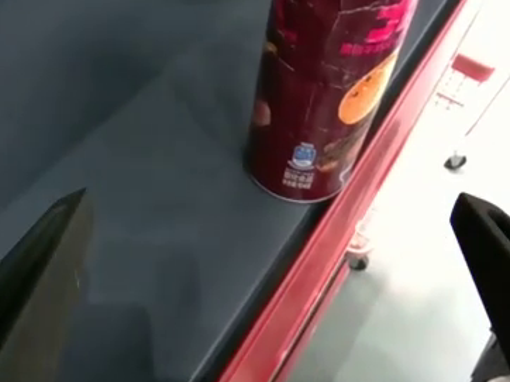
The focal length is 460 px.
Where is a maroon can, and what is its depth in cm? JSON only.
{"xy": [344, 7], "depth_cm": 17.6}
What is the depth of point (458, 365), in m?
1.235
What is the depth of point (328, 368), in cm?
117.4
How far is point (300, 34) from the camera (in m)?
0.192
